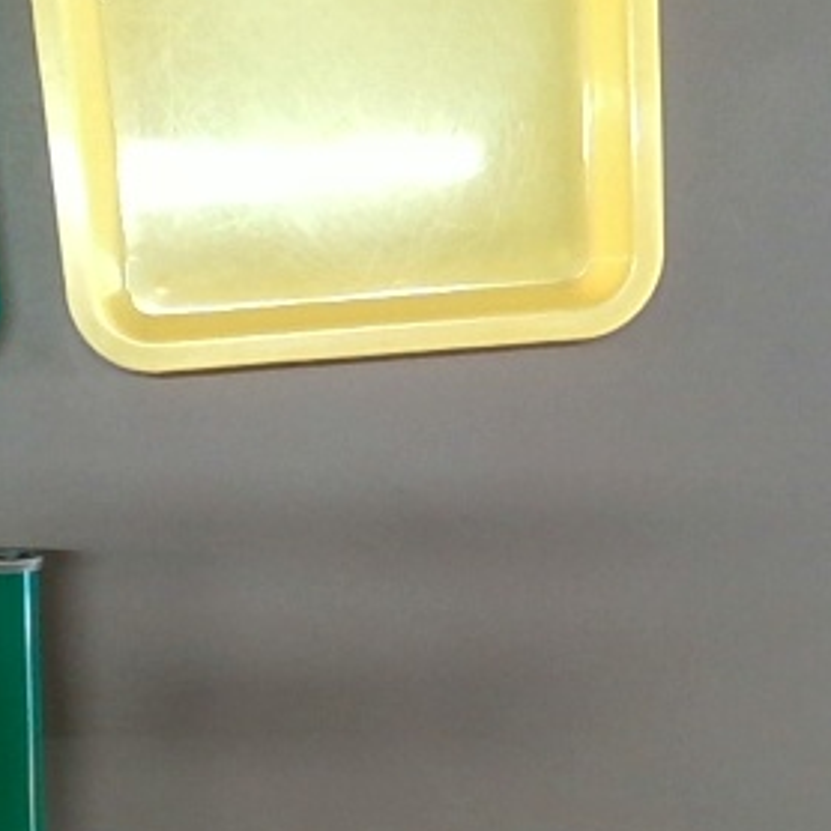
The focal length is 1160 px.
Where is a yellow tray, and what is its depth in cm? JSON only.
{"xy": [351, 52], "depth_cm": 51.3}
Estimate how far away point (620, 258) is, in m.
0.522
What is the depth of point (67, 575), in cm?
55.7
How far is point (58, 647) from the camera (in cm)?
56.4
